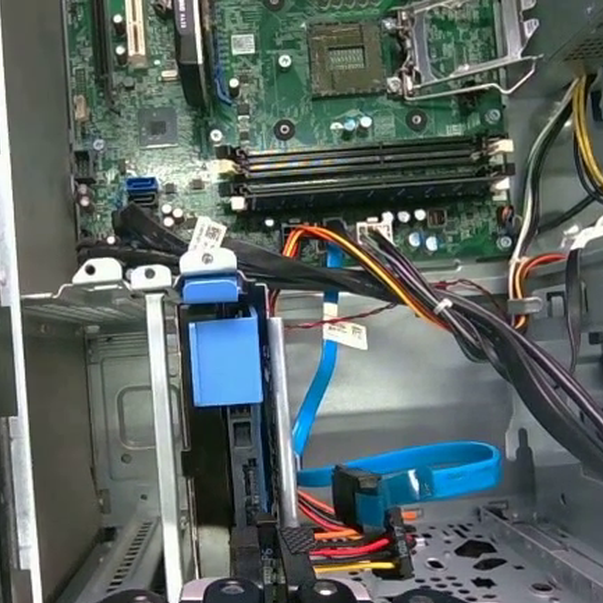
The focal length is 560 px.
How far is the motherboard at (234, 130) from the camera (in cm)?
32.0
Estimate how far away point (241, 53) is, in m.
0.315
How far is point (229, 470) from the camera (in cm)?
17.5
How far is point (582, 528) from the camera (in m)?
0.270
